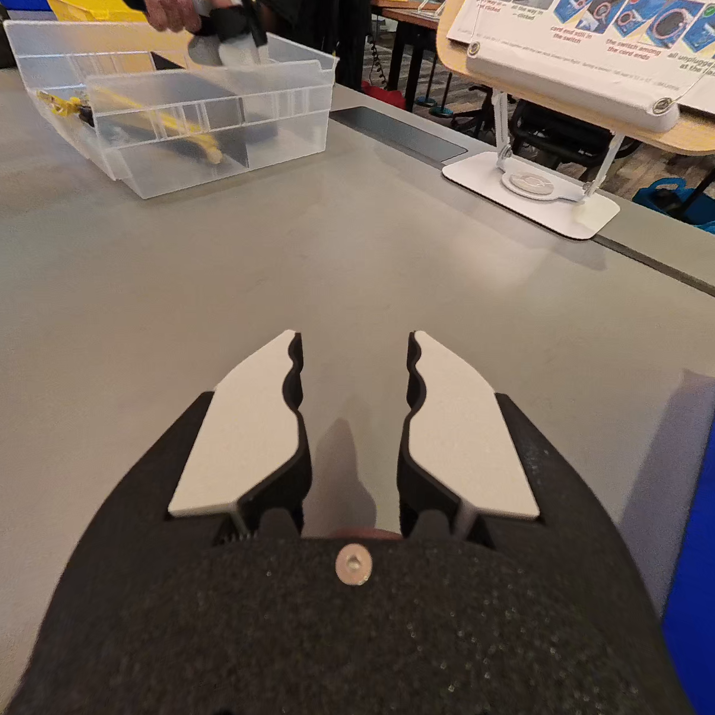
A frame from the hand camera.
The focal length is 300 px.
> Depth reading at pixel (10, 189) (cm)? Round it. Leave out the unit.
31
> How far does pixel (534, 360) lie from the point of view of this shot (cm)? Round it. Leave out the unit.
24
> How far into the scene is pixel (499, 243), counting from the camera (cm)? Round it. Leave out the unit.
35
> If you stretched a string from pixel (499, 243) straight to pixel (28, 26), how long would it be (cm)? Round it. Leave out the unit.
56
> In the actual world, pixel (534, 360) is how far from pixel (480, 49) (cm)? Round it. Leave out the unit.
34
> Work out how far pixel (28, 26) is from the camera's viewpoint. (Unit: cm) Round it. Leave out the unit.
32
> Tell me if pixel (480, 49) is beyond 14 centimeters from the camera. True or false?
true
